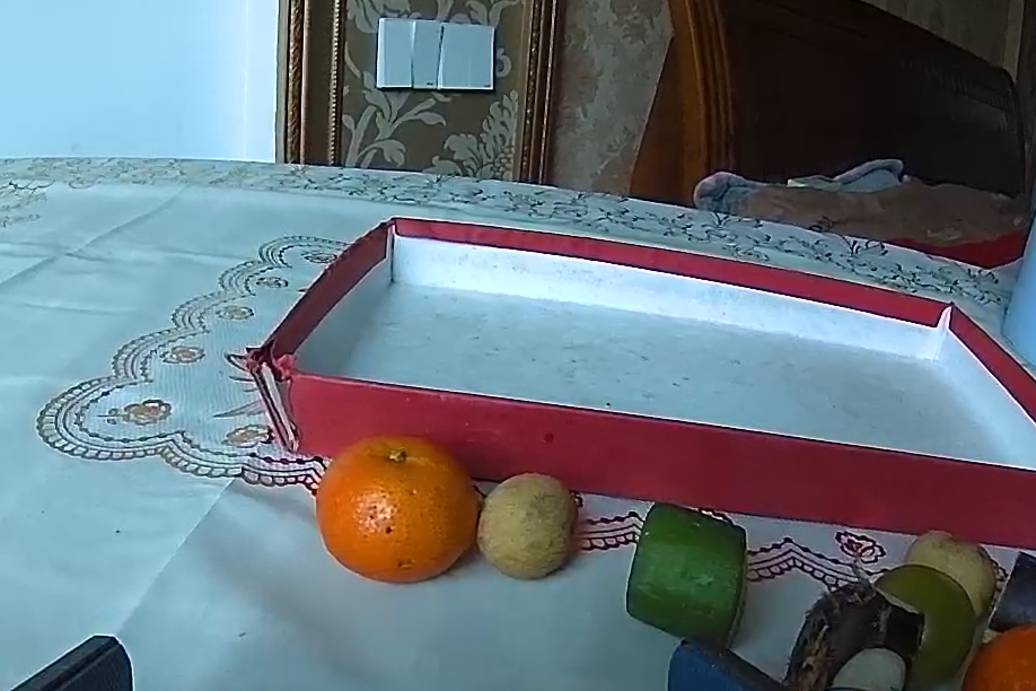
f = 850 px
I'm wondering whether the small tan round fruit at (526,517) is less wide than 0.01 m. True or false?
false
